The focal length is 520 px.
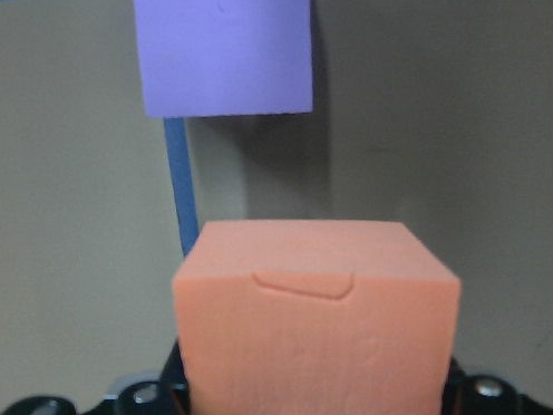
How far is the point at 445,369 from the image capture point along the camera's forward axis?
0.370ft

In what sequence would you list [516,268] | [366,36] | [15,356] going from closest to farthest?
[366,36] < [516,268] < [15,356]

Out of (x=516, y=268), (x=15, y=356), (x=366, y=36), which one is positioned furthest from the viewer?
(x=15, y=356)

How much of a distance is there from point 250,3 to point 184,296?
96 mm

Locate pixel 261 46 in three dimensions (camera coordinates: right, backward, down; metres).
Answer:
(-0.005, -0.165, -0.051)

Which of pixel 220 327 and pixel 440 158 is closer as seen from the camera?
pixel 220 327

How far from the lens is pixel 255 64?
167 mm

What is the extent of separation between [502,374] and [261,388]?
7.81 inches

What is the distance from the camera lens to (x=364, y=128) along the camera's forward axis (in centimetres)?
23.8

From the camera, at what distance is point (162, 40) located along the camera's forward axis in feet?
0.54

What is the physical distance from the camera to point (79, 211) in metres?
0.26

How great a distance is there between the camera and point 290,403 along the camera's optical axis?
11.7cm

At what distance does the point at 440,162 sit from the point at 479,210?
0.099 feet

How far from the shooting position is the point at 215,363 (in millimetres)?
114

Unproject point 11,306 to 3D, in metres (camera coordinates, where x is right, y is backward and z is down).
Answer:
(-0.141, -0.274, 0.052)

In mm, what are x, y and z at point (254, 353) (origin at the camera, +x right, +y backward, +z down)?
(-5, -114, 32)

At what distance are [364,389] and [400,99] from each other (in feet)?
0.50

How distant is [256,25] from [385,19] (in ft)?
0.28

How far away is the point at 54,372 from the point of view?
0.931 ft

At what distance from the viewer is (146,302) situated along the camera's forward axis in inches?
10.59

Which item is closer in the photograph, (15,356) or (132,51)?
(132,51)

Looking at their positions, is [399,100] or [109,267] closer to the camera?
[399,100]

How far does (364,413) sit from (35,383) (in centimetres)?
23.5
